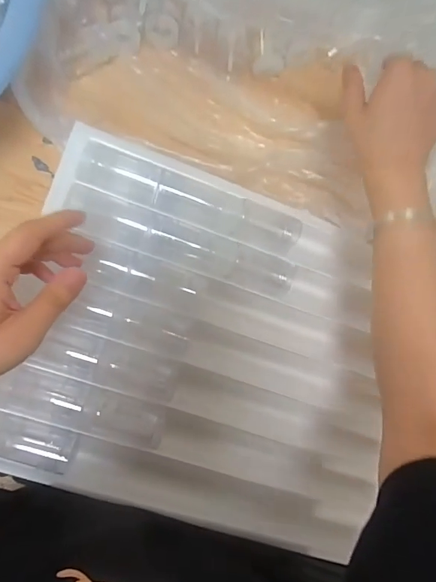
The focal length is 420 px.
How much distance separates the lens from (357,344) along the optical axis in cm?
44.5

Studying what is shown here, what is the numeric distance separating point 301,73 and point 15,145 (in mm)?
327

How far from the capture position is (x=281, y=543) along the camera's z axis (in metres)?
0.395

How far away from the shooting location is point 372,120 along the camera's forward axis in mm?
388

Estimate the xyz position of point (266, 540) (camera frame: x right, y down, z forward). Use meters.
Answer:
(0.048, 0.245, 0.394)

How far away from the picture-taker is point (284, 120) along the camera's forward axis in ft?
1.589

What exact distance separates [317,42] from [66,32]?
25.4 cm

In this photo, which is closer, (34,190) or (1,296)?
(1,296)

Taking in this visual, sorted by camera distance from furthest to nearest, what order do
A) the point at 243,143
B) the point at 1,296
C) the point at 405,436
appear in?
1. the point at 243,143
2. the point at 405,436
3. the point at 1,296

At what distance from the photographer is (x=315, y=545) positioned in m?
0.398

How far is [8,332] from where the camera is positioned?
0.809 ft

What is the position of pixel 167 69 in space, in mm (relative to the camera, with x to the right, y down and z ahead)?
(-55, -234, 467)

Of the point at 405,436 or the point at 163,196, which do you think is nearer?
the point at 405,436

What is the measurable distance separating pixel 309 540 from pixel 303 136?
1.380 ft

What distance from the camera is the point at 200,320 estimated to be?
0.409 metres

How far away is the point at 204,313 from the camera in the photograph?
1.348ft

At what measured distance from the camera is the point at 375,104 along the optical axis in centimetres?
38.4

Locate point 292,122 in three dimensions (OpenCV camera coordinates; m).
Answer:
(0.080, -0.182, 0.484)

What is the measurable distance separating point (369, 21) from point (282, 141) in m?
0.134

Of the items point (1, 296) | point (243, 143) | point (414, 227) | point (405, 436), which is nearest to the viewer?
point (1, 296)

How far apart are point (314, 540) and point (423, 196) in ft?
1.106

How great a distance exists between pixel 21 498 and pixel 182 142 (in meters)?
0.453

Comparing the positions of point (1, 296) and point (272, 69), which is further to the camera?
point (272, 69)
